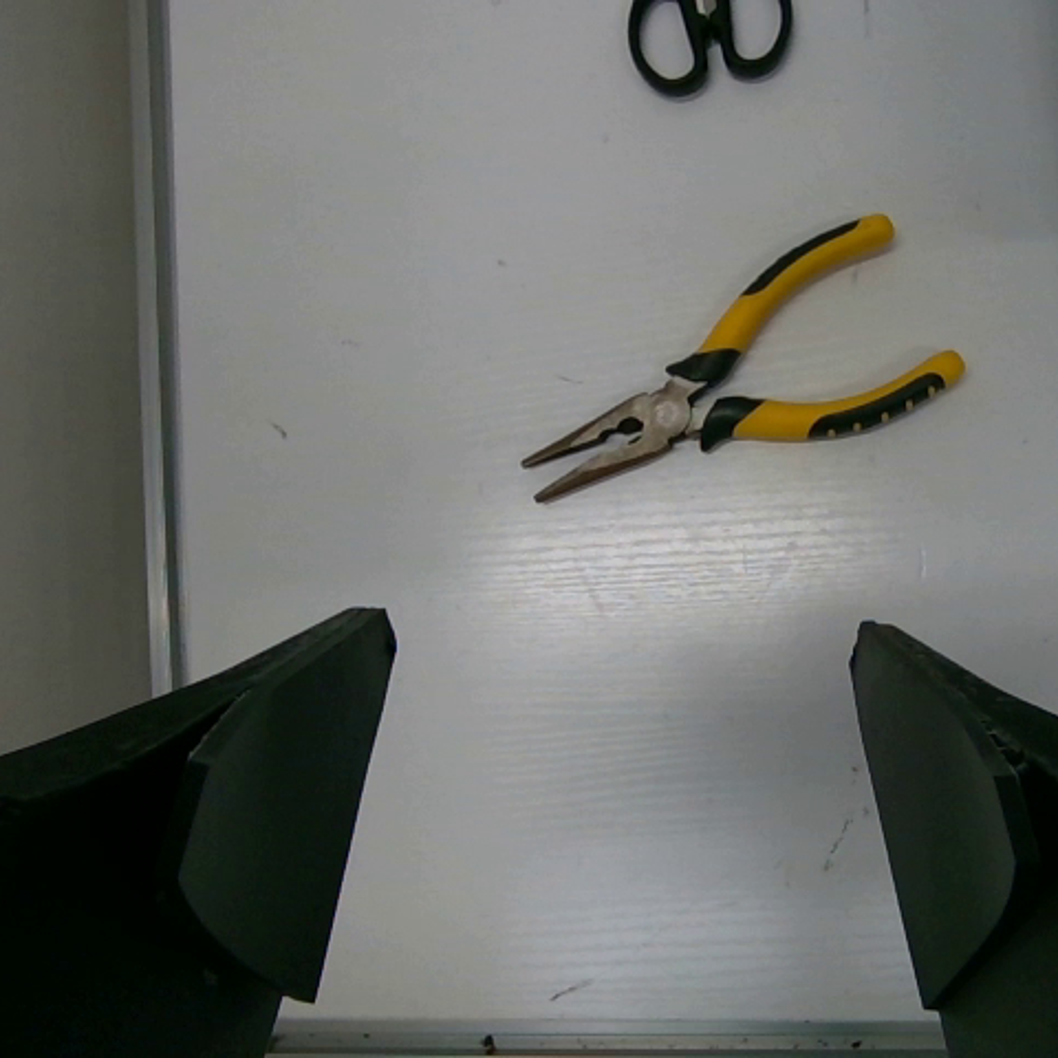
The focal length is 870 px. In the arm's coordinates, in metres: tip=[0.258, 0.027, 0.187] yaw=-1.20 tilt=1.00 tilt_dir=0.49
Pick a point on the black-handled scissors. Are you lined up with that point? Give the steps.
Black-handled scissors: at (706, 34)
Spot straight below the gripper: (721, 632)
Offset right in the picture ≈ -0.004 m
Offset up in the picture ≈ 0.233 m
Picture right, in the arm's axes = (cos(yaw), sin(yaw)) = (cos(-1.20), sin(-1.20)) = (0.362, -0.932)
Picture up, in the arm's axes = (-sin(yaw), cos(yaw)) = (0.932, 0.362)
Move = offset right × picture right + offset up × picture up = -0.004 × (0.362, -0.932) + 0.233 × (0.932, 0.362) = (0.216, 0.088) m
Target = tip + move = (0.258, 0.027) + (0.216, 0.088) = (0.474, 0.115) m
Distance to move = √(0.216² + 0.088²) = 0.233 m
Lined up (within 0.02 m)? 0.233 ≥ 0.02, so no
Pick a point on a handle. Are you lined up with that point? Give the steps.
Handle: at (735, 417)
Spot straight below the gripper: (721, 632)
Offset right in the picture ≈ 0.007 m
Offset up in the picture ≈ 0.078 m
Picture right, in the arm's axes = (cos(yaw), sin(yaw)) = (cos(-1.20), sin(-1.20)) = (0.362, -0.932)
Picture up, in the arm's axes = (-sin(yaw), cos(yaw)) = (0.932, 0.362)
Move = offset right × picture right + offset up × picture up = 0.007 × (0.362, -0.932) + 0.078 × (0.932, 0.362) = (0.075, 0.022) m
Target = tip + move = (0.258, 0.027) + (0.075, 0.022) = (0.333, 0.049) m
Distance to move = √(0.075² + 0.022²) = 0.078 m
Lined up (within 0.02 m)? 0.078 ≥ 0.02, so no
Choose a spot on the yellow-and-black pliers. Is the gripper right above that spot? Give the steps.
Yellow-and-black pliers: at (662, 417)
Spot straight below the gripper: (721, 632)
Offset right in the picture ≈ -0.020 m
Offset up in the picture ≈ 0.080 m
Picture right, in the arm's axes = (cos(yaw), sin(yaw)) = (cos(-1.20), sin(-1.20)) = (0.362, -0.932)
Picture up, in the arm's axes = (-sin(yaw), cos(yaw)) = (0.932, 0.362)
Move = offset right × picture right + offset up × picture up = -0.020 × (0.362, -0.932) + 0.080 × (0.932, 0.362) = (0.067, 0.048) m
Target = tip + move = (0.258, 0.027) + (0.067, 0.048) = (0.325, 0.075) m
Distance to move = √(0.067² + 0.048²) = 0.082 m
Lined up (within 0.02 m)? 0.082 ≥ 0.02, so no
